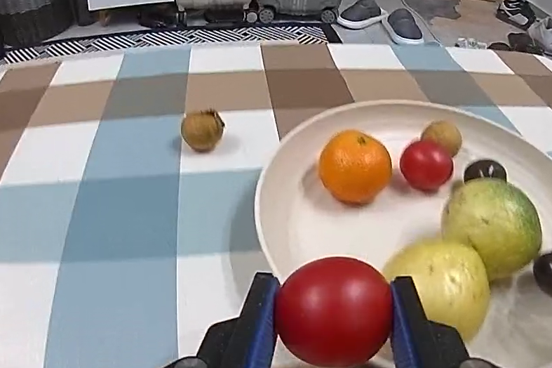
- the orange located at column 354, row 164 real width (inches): 1.5
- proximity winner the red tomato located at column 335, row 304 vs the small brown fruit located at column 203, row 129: red tomato
